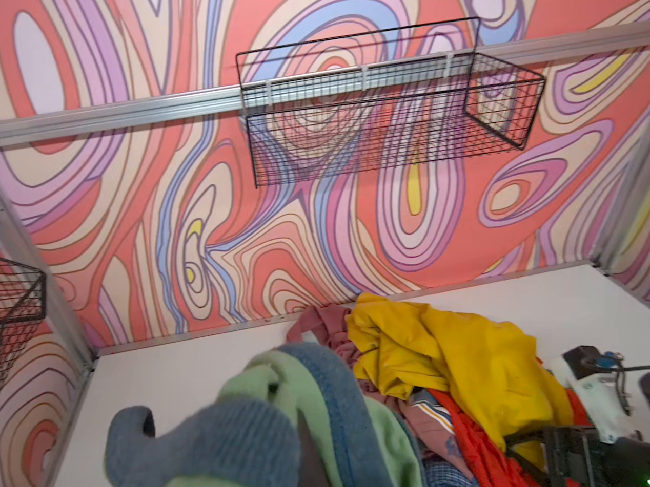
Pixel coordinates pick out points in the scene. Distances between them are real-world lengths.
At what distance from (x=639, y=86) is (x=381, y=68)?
0.498 metres

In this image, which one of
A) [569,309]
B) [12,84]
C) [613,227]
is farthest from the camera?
[613,227]

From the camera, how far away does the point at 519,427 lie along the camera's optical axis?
45.9 cm

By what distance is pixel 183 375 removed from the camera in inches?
25.53

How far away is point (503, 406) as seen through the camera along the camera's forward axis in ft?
1.512

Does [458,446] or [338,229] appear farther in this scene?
[338,229]

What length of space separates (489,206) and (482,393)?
16.57 inches

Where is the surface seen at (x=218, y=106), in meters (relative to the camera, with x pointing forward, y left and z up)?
(0.530, 0.173, 0.206)

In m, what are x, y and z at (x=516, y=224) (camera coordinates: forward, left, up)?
(0.815, -0.407, 0.040)

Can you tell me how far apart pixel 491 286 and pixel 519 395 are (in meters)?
0.393

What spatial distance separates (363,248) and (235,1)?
48.4 centimetres

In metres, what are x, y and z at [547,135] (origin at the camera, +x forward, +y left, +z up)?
(0.720, -0.416, 0.194)

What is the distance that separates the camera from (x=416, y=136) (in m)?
0.660

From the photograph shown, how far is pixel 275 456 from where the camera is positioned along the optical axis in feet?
0.220

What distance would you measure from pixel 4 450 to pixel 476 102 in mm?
948

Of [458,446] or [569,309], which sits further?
[569,309]

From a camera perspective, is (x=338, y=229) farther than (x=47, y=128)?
Yes

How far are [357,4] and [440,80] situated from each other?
0.184 metres

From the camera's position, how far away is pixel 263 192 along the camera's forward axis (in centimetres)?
64.1

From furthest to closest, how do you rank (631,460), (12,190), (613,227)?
(613,227) > (12,190) > (631,460)

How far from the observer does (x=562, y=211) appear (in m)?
0.824

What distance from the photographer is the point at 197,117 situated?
54.4cm

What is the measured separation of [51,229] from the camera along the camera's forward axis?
1.845 feet
